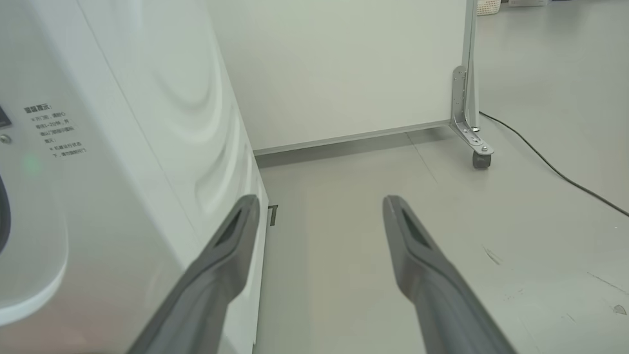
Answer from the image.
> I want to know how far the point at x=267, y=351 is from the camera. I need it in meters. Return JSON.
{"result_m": 0.501}
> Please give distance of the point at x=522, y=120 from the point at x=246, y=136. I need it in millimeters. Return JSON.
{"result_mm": 867}
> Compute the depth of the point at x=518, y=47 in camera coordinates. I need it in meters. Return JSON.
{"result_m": 1.752}
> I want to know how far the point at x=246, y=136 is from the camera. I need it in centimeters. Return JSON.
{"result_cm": 71.7}
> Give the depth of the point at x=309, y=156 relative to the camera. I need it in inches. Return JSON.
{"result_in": 41.9}
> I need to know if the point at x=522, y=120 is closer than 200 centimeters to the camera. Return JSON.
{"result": true}
